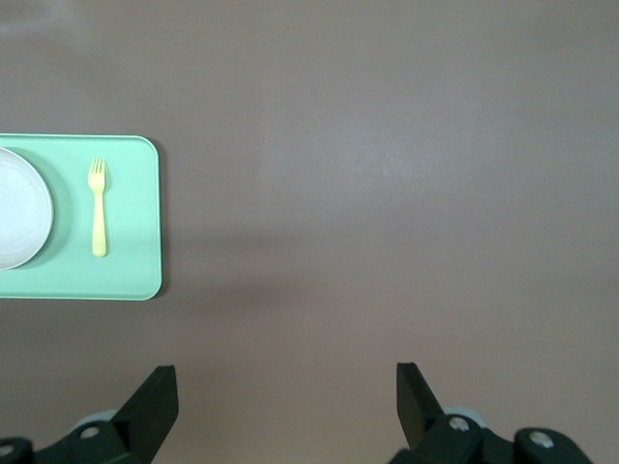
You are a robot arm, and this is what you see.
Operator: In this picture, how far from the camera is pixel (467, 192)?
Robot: about 0.604 m
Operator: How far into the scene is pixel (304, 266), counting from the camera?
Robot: about 0.618 m
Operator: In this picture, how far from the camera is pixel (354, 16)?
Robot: about 0.574 m
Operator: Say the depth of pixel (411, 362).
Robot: about 0.636 m
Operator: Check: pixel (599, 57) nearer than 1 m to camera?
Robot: yes
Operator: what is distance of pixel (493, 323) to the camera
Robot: about 0.628 m
